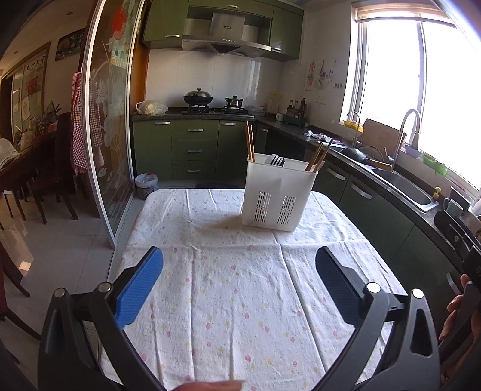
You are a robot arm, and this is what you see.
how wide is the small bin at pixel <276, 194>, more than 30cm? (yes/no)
no
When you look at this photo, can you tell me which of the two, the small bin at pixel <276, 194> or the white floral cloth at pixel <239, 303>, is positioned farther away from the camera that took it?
small bin
